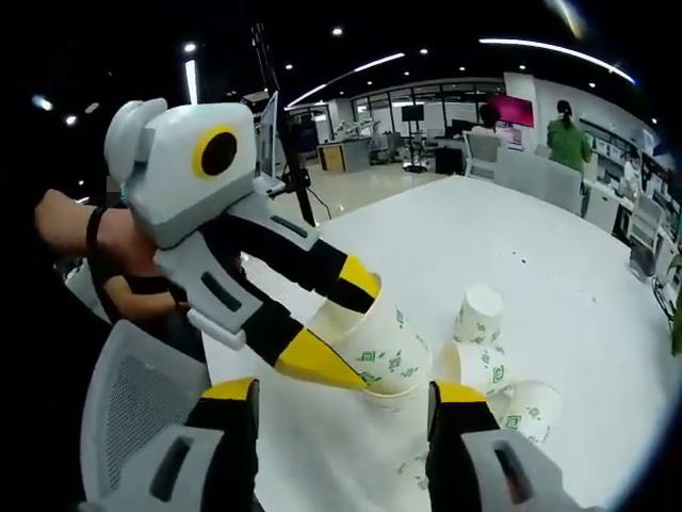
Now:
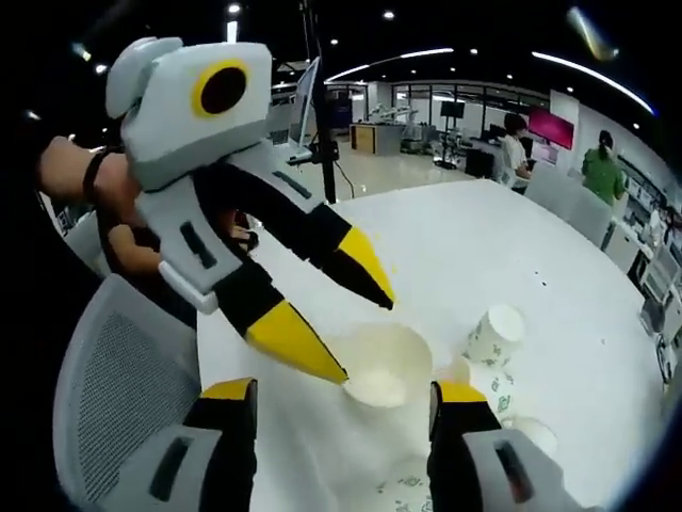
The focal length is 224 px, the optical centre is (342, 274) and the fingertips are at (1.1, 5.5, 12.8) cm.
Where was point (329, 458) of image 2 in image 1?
[344, 451]
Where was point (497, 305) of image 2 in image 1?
[475, 286]
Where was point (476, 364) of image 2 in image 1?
[465, 344]
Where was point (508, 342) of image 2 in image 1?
[491, 318]
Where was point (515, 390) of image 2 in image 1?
[507, 360]
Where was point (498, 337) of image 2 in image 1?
[480, 315]
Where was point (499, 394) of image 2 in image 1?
[491, 365]
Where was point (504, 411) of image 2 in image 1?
[500, 380]
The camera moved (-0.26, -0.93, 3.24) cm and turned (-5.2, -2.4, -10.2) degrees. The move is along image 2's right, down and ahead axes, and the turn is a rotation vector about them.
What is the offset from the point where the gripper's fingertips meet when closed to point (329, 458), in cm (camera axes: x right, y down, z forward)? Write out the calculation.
In image 1: (344, 451)
Lens distortion: too large to triangulate
Depth by eye: about 16.6 cm
Right of the camera: about -1.2 cm
Down from the camera: about 18.2 cm
From the fingertips = (right, down, depth) - fingertips = (-1.2, 18.2, 16.6) - (1.1, 5.5, 12.8) = (-2.3, 12.7, 3.8) cm
Is that point where the fingertips would close? no
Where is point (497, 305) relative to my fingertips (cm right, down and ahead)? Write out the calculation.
In image 1: (475, 286)
Lens distortion: too large to triangulate
Depth by eye: about 19.5 cm
Right of the camera: about 16.5 cm
Down from the camera: about 3.3 cm
From the fingertips = (right, down, depth) - fingertips = (16.5, 3.3, 19.5) - (1.1, 5.5, 12.8) = (15.4, -2.2, 6.7) cm
Is that point where the fingertips would close? no
